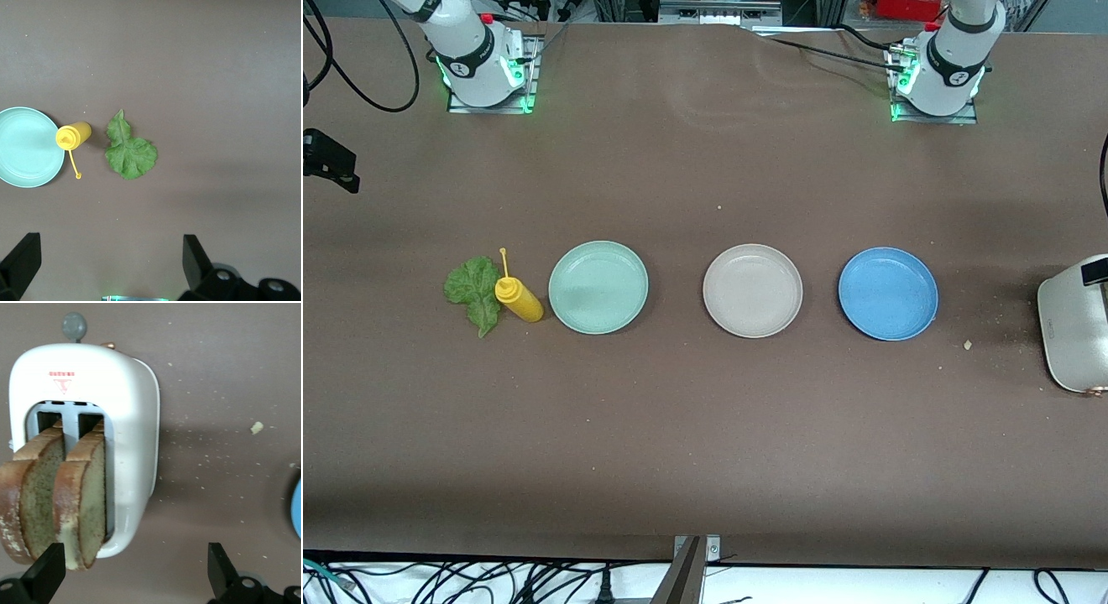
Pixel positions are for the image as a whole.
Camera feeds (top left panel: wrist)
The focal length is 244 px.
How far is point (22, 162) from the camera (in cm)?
60.7
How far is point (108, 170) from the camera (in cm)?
61.8
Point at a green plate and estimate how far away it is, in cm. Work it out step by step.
Location: (9, 157)
Edges: (11, 108), (34, 186)
Apparent size = √((34 − 11)² + (186 − 108)²) = 81 px
Physical size ≈ 19.8 cm
Distance = focal length × physical size ÷ apparent size = 244 × 19.8 ÷ 81 = 59.6 cm
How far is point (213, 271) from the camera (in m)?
0.109
